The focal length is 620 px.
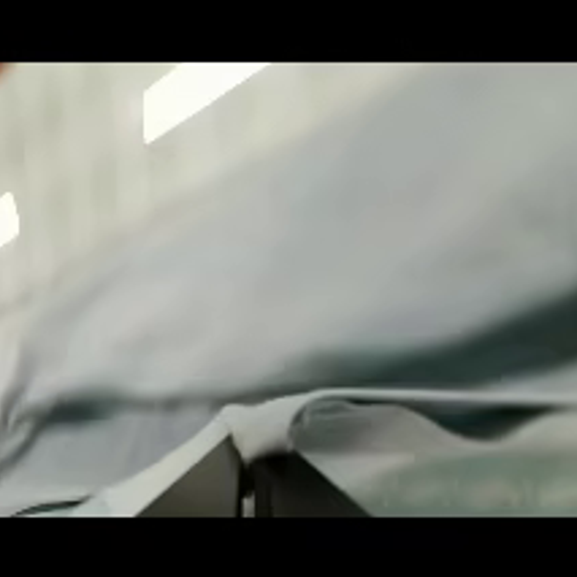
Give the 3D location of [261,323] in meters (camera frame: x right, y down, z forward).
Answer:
(-0.017, 0.023, 0.397)

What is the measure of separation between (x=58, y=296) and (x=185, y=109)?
0.739ft

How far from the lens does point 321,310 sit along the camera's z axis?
0.37m

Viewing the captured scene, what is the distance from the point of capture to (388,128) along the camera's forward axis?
1.108ft

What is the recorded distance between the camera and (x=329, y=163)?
36.3cm

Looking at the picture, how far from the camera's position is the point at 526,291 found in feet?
0.96

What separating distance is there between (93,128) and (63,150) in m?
0.05

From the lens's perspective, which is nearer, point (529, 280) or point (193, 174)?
point (529, 280)

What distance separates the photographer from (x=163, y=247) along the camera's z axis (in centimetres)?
46.2

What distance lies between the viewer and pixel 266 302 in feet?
1.29

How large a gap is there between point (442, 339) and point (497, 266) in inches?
1.74

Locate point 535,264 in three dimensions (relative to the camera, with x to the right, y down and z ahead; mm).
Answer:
(111, -11, 290)

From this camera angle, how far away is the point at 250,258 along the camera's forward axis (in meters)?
0.41

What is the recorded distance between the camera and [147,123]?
18.85 inches

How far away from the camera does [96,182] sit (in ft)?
1.72

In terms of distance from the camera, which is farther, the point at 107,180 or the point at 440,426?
the point at 107,180

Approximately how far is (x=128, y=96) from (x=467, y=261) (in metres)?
0.32

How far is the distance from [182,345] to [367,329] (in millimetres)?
157

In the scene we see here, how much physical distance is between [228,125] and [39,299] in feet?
0.94

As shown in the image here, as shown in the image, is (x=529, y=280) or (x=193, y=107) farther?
(x=193, y=107)

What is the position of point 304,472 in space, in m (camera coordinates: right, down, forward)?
(0.004, 0.046, 0.153)
